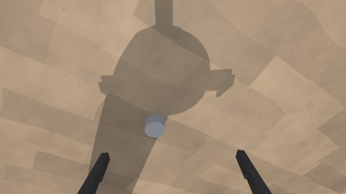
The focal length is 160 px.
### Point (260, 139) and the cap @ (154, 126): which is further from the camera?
Point (260, 139)

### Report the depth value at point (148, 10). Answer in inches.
About 5 in

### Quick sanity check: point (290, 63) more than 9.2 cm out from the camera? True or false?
True

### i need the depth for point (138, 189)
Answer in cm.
About 28 cm

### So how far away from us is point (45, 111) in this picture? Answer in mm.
About 182 mm

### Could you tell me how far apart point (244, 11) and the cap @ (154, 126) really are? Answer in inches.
About 6 in

